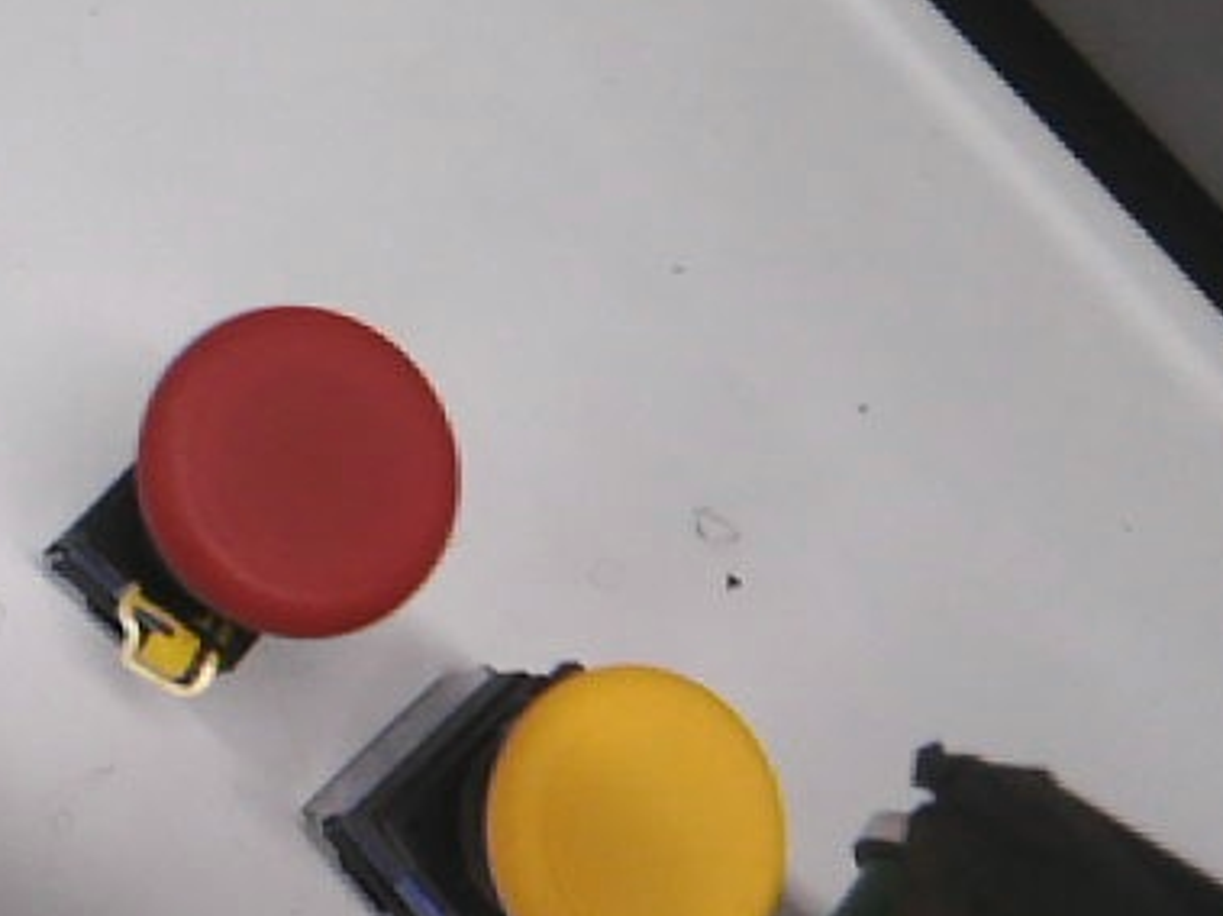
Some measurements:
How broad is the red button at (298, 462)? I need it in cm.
3.7 centimeters
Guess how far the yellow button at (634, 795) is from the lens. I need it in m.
0.187 meters
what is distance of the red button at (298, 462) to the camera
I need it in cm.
18.0 centimeters
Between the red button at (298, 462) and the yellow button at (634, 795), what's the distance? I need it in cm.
5.6 centimeters
